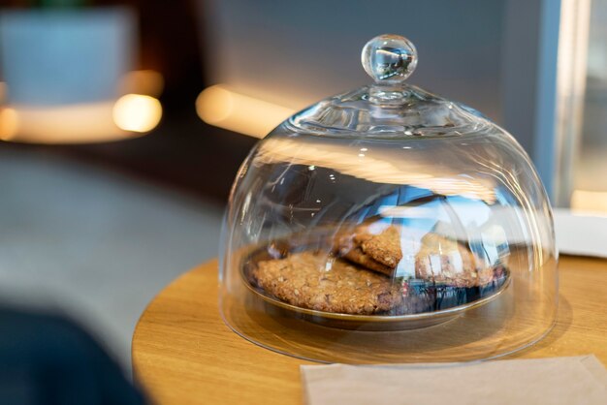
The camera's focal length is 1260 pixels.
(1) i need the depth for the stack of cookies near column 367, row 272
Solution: 85.0 centimeters
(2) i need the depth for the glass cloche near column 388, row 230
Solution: 83.9 centimeters
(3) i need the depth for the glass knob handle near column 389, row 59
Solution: 88.8 centimeters
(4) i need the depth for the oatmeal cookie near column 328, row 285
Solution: 84.2 centimeters
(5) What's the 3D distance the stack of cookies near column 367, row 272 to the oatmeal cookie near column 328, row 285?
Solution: 2.9 centimeters
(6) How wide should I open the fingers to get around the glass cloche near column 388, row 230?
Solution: 22.5 centimeters
